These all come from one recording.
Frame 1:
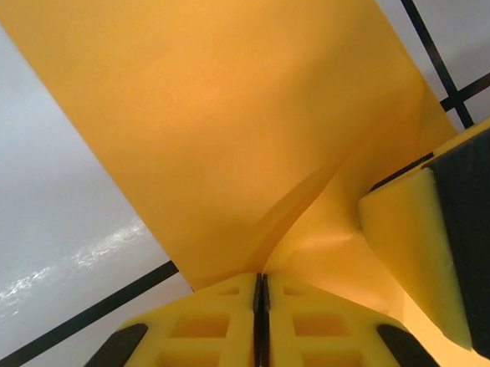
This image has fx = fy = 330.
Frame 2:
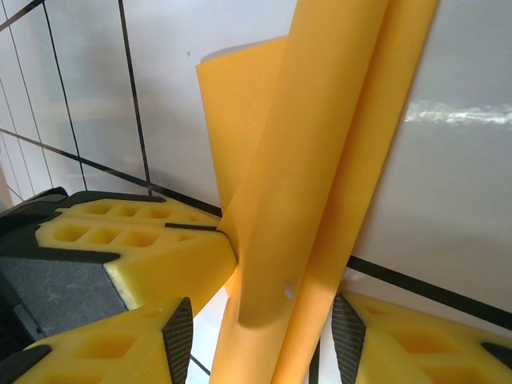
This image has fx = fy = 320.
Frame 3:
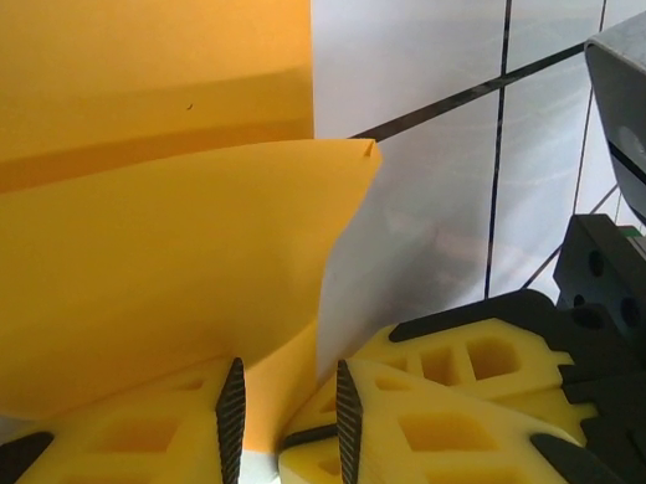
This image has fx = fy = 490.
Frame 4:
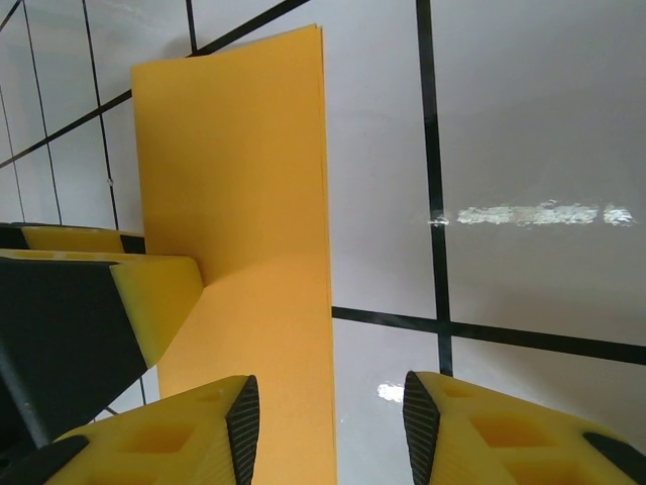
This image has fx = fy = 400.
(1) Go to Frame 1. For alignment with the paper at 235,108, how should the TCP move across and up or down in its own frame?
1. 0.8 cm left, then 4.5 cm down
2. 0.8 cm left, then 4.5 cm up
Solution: 2
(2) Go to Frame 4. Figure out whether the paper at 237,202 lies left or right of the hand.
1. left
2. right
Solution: 1
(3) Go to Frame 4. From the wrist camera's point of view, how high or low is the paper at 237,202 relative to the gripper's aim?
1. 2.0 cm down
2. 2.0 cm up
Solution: 2
